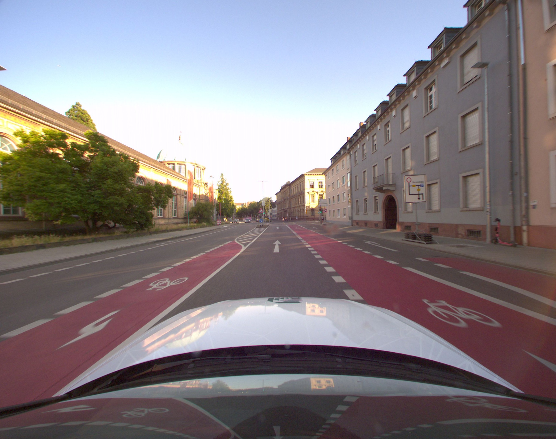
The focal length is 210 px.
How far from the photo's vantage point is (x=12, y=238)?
11.9m

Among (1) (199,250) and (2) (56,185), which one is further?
(2) (56,185)

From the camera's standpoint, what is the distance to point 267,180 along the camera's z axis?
135 feet

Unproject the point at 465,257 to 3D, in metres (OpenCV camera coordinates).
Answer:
(6.65, 1.42, 7.52)

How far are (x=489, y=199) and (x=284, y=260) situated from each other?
1063 centimetres

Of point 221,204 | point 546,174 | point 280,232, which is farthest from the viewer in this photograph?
point 221,204

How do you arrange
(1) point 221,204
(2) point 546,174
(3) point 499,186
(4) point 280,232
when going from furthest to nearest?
(1) point 221,204 → (4) point 280,232 → (3) point 499,186 → (2) point 546,174

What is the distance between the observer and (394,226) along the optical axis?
21423mm

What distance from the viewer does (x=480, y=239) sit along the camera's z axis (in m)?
11.0

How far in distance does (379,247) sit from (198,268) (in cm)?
816

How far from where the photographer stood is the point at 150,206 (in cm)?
2056

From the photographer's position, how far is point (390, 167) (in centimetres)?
2020

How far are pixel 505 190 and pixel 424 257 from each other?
632 centimetres

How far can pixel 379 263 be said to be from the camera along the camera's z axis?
661 centimetres

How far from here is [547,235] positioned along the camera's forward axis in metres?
8.20

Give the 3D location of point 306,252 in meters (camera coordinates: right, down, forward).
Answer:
(1.05, 1.43, 8.73)

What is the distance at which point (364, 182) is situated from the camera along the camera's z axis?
26002mm

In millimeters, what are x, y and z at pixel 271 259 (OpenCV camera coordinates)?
(-358, 1447, 7432)

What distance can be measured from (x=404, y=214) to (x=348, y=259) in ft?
44.4

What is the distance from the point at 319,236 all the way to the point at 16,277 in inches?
559

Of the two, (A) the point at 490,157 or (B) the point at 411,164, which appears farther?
(B) the point at 411,164

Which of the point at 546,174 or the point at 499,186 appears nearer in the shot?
the point at 546,174

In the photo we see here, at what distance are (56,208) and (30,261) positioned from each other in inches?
235
